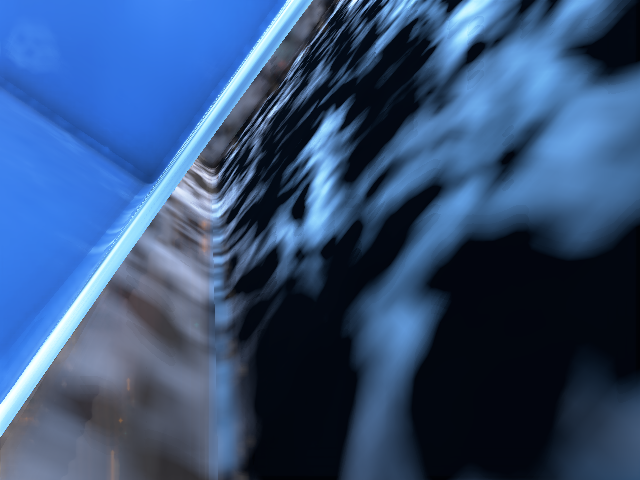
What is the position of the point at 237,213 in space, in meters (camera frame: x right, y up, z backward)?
(-0.052, 0.017, -0.302)

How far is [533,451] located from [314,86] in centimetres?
32.7

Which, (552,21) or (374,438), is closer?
(374,438)

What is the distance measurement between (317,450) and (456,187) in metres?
0.06

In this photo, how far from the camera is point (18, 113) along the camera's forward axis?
1.474 feet

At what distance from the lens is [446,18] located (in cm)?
18.3

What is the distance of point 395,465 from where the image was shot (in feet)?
0.23

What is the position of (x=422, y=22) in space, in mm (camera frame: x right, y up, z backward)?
(45, 95, -209)

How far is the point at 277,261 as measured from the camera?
0.18 m

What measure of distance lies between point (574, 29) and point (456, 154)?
0.115 ft

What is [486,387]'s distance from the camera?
0.07 metres

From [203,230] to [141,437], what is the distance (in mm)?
209

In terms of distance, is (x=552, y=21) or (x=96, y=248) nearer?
(x=552, y=21)

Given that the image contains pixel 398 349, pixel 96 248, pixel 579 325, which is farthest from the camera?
pixel 96 248

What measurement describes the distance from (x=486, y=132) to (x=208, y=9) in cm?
49.7

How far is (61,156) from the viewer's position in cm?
42.2

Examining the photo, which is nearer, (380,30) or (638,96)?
(638,96)

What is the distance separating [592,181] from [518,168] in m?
0.02

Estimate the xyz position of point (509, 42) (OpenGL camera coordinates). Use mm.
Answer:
(50, 52, -125)

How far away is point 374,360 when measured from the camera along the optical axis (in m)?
0.09

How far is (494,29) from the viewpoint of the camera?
0.455 feet

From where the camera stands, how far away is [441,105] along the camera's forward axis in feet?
0.45

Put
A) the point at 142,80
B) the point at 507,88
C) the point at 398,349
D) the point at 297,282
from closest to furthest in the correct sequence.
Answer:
the point at 398,349 → the point at 507,88 → the point at 297,282 → the point at 142,80
